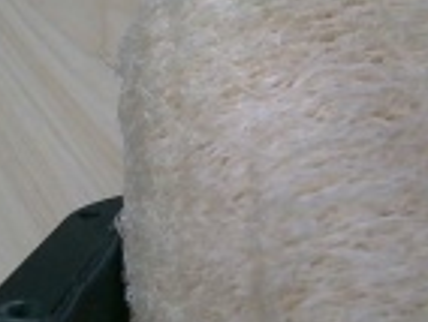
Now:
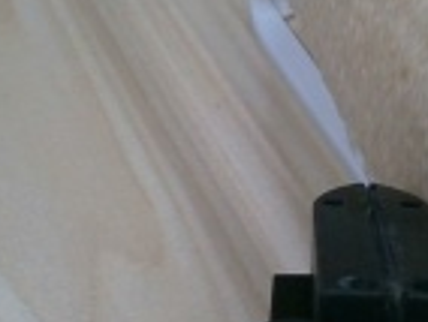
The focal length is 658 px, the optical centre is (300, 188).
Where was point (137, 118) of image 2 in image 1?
out of view
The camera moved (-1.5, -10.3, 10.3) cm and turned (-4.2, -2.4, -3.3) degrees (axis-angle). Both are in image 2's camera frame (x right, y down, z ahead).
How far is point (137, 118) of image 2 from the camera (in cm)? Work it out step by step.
In image 1: out of view, so can't triangulate
Depth ~ 15.5 cm
